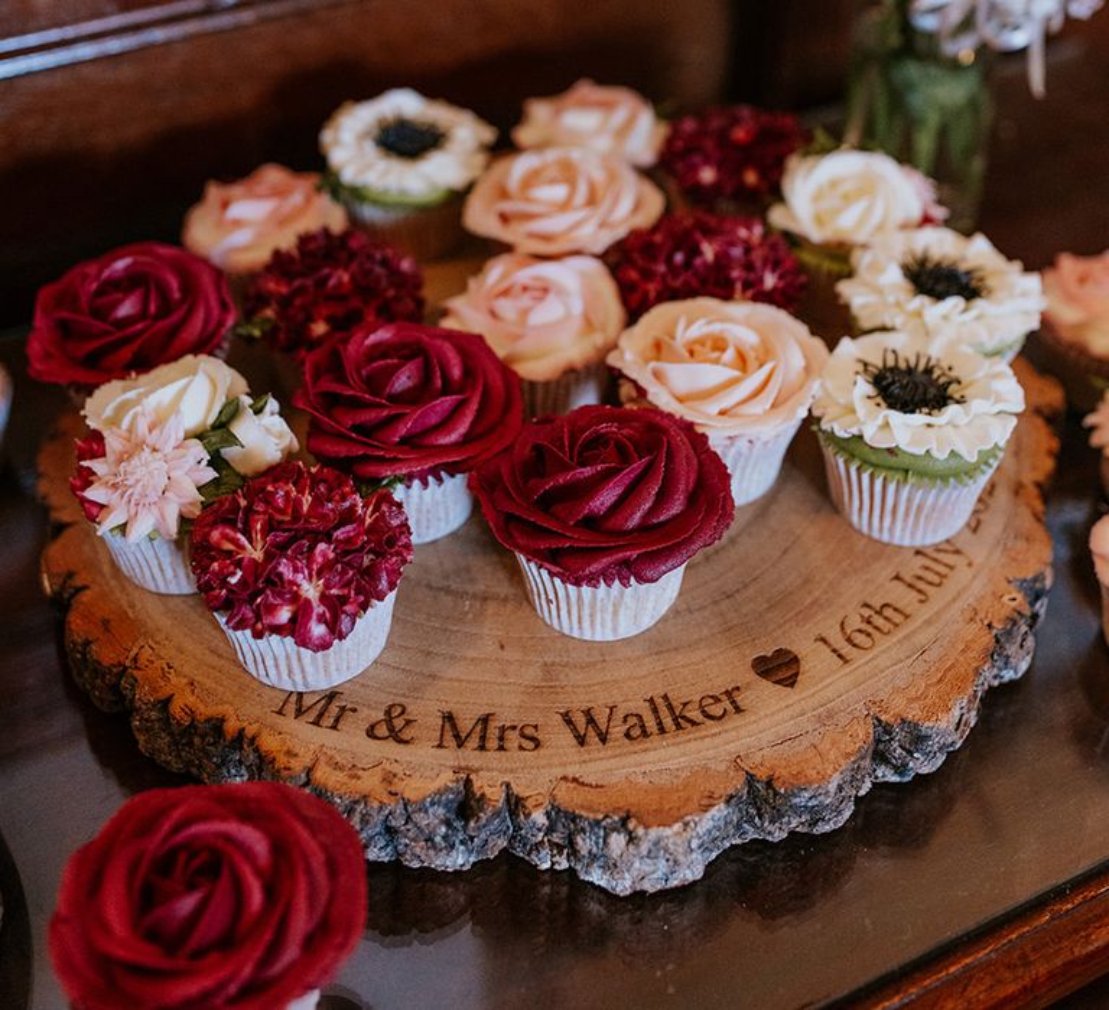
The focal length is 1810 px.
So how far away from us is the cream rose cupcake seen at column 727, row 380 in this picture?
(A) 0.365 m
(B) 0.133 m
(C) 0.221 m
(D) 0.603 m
D
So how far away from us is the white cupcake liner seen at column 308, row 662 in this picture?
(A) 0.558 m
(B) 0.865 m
A
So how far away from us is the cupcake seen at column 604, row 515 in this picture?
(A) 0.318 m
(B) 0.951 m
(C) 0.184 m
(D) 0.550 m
D
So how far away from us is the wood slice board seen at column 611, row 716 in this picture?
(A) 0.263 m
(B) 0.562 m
B
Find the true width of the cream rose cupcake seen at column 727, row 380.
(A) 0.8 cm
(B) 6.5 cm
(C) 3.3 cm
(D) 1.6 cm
B
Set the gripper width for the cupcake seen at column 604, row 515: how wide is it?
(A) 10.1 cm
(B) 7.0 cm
B
